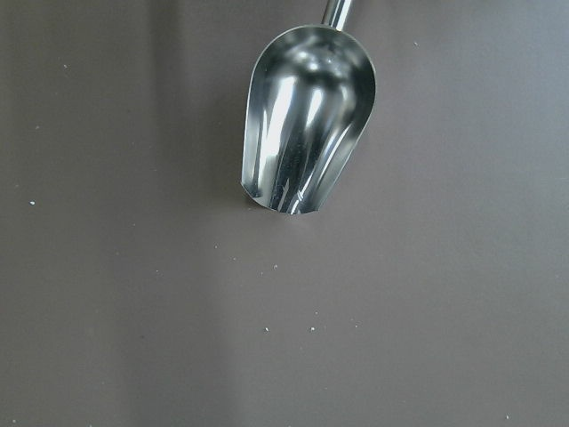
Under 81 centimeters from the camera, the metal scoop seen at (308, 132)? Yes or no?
Yes
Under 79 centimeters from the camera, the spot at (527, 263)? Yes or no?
Yes
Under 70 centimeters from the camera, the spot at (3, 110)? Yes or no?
Yes
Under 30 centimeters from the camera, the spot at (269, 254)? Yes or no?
No
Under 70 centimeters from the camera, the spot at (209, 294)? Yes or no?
Yes
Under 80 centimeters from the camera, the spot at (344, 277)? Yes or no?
Yes
